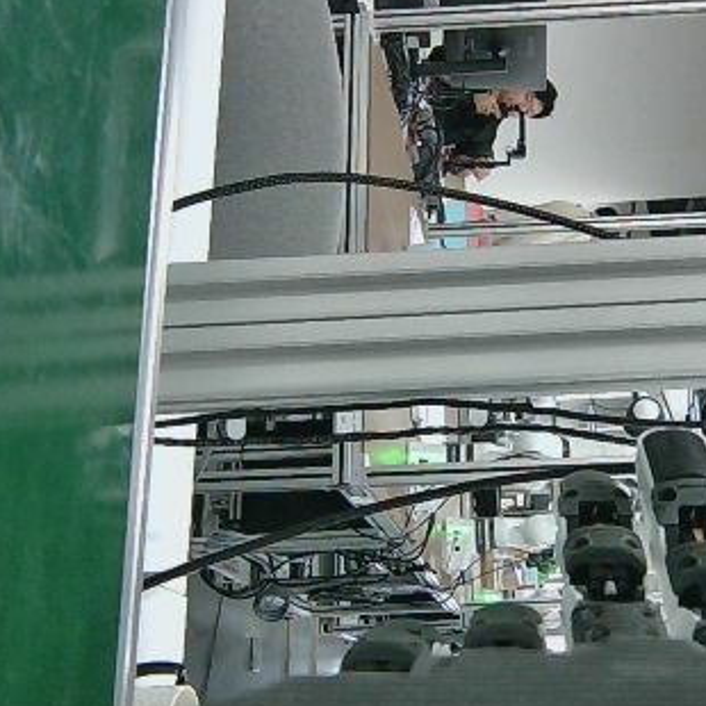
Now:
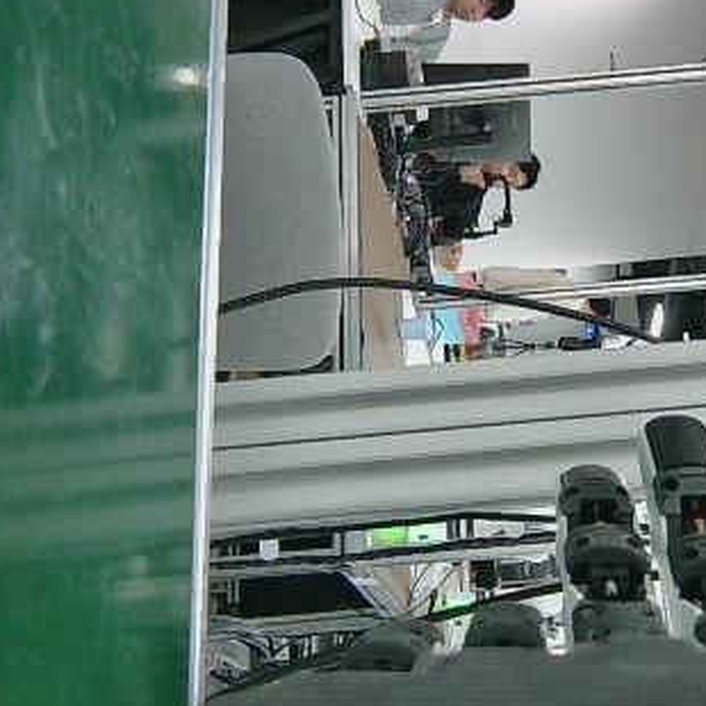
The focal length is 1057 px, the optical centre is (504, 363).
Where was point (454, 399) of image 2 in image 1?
[421, 286]
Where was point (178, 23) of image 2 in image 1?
out of view
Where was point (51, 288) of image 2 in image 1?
out of view
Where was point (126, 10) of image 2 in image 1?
out of view
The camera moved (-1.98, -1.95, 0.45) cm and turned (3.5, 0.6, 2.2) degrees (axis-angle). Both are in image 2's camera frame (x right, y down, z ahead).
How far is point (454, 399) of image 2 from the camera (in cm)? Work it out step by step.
Match in image 1: (421, 286)
Lens distortion: small
Without the rotation = (421, 286) rotated by (-3.5, -0.6, -2.2) degrees = (408, 354)
Parallax in x = 408 - 454 = -46 px
Pixels from centre = 408 - 504 = -96 px
Depth = (focal length · move right - pixels from centre · move ahead) / parallax = (1057 · (-1.98) - (-96) · 0.45) / (-46) = (-2092.86 - (-43.2)) / (-46) = -2049.66 / (-46) = 44.6 cm
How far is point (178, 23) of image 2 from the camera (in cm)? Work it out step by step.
Match in image 1: out of view, so can't triangulate
Depth by eye ≈ 31.3 cm
